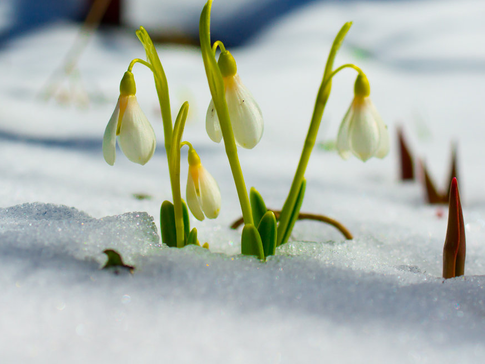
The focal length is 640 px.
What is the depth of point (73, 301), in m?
0.17
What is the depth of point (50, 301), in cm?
16.4
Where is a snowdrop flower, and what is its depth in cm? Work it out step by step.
Pixel: (236, 108)
Endpoints: (224, 51), (244, 148)
Size in the image = sqrt((244 - 224)**2 + (148 - 51)**2) = 99 px
Physical size ~ 2.7 cm
Distance from the camera = focal length * physical size / size in the image = 640 * 2.7 / 99 = 17.5 cm
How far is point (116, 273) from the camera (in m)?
0.18
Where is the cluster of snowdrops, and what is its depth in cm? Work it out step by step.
Pixel: (233, 132)
Endpoints: (102, 142), (387, 142)
Size in the image = 387 - 102 = 285 px
Physical size ~ 8.1 cm
Distance from the camera = focal length * physical size / size in the image = 640 * 8.1 / 285 = 18.2 cm
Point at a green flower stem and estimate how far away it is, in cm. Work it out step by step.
Pixel: (223, 109)
Endpoints: (203, 8), (247, 223)
Size in the image = sqrt((247 - 203)**2 + (223 - 8)**2) = 219 px
Physical size ~ 6.1 cm
Distance from the camera = focal length * physical size / size in the image = 640 * 6.1 / 219 = 17.8 cm
